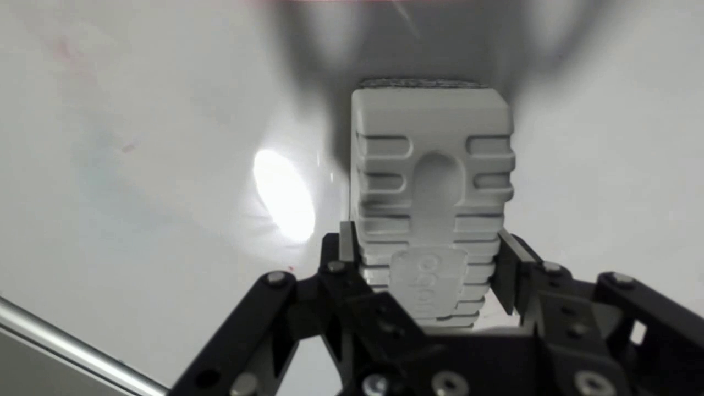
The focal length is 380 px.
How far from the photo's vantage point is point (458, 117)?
0.431ft

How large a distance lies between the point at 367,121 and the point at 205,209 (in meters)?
0.123

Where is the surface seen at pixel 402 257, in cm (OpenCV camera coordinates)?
(2.2, 2.3, 14.6)

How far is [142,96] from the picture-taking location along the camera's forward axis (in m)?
0.172

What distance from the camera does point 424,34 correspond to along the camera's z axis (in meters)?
0.152

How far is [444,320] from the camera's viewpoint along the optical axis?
16.1 centimetres

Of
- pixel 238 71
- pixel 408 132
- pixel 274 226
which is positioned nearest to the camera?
pixel 408 132

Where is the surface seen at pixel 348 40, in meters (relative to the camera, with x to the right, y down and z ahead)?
(0.001, -0.065, 0.155)

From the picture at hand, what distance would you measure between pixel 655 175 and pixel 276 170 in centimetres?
18.5

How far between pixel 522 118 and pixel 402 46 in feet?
0.213

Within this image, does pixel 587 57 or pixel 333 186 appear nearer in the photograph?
pixel 587 57

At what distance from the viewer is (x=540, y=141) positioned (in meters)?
0.177

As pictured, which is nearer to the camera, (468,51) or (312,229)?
(468,51)

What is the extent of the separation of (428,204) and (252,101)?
0.093 meters

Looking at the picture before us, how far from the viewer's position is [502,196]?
0.454ft

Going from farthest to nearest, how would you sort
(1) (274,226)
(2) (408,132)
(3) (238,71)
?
(1) (274,226) → (3) (238,71) → (2) (408,132)

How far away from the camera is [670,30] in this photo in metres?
0.142

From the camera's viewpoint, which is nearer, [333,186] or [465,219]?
[465,219]

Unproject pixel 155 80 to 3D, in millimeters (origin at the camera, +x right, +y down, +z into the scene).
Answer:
(-85, -52, 167)

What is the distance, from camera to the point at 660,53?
14.7cm

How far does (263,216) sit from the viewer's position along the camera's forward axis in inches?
8.39

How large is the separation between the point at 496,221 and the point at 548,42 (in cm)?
7.6

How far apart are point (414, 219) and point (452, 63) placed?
0.070 m
